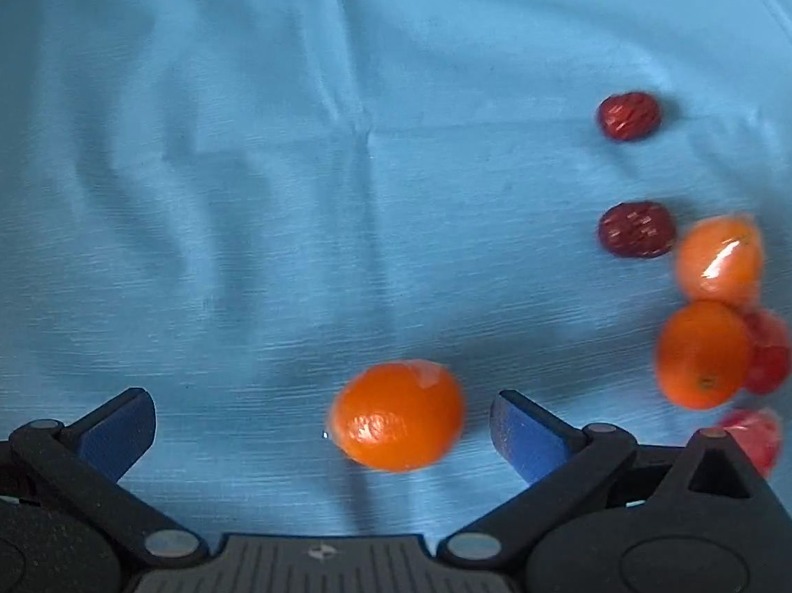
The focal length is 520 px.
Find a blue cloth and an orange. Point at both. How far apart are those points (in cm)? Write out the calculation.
Blue cloth: at (203, 188), depth ≈ 19.4 cm
Orange: at (397, 416), depth ≈ 13.9 cm
Difference across the image ≈ 9.9 cm
Depth difference = 19.4 − 13.9 = 5.5 cm
Distance = √(difference across the image² + depth difference²) = √(9.9² + 5.5²) = 11.3 cm
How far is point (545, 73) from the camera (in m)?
0.204
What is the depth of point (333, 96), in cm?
20.6
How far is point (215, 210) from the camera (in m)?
0.191
